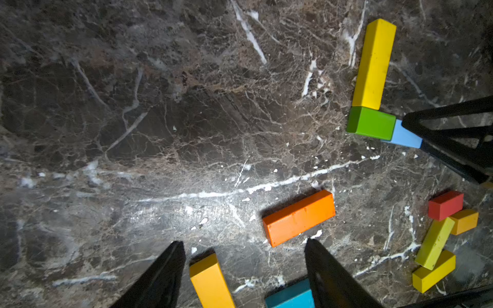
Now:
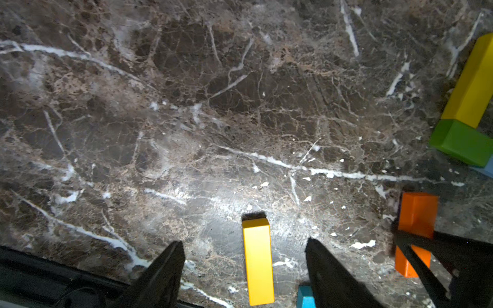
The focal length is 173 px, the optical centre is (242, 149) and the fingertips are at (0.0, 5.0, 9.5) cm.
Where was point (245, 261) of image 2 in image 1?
[202, 305]
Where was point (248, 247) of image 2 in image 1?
[200, 292]
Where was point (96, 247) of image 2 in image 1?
out of view
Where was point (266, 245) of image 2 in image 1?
[219, 281]
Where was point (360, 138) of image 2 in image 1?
[287, 145]
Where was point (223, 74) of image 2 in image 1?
[115, 118]
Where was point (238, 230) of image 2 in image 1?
[187, 278]
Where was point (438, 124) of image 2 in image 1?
[351, 112]
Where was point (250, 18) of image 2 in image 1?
[131, 43]
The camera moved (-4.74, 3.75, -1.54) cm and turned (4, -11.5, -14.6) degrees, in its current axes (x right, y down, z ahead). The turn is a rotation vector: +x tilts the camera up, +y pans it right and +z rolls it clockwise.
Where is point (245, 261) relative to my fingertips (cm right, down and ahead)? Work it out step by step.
Match in image 1: (202, 305)
Lens distortion: small
Corrected for the turn = (202, 305) rotated by (-4, 11.5, 14.6) degrees = (196, 308)
Parallax in x = 196 - 245 = -49 px
Pixels from centre = 196 - 242 = -46 px
Depth = (focal length * move right - pixels from centre * move ahead) / parallax = (173 * (-4.74) - (-46) * (-1.54)) / (-49) = (-820.02 - 70.84) / (-49) = -890.86 / (-49) = 18.2 cm
Right of the camera ≈ 0.3 cm
Down from the camera ≈ 11.1 cm
Offset = (right, down, depth) - fingertips = (0.3, 11.1, 18.2) - (0.0, 5.0, 9.5) = (0.3, 6.1, 8.7) cm
If I closed now, would that point be between the fingertips? no
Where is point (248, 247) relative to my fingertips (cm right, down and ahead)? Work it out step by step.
Match in image 1: (200, 292)
Lens distortion: small
Corrected for the turn = (200, 292) rotated by (-4, 11.5, 14.6) degrees = (198, 294)
Parallax in x = 198 - 248 = -50 px
Pixels from centre = 198 - 242 = -44 px
Depth = (focal length * move right - pixels from centre * move ahead) / parallax = (173 * (-4.74) - (-44) * (-1.54)) / (-50) = (-820.02 - 67.76) / (-50) = -887.78 / (-50) = 17.8 cm
Right of the camera ≈ 0.6 cm
Down from the camera ≈ 9.4 cm
Offset = (right, down, depth) - fingertips = (0.6, 9.4, 17.8) - (0.0, 5.0, 9.5) = (0.6, 4.4, 8.3) cm
If I closed now, would that point be between the fingertips? no
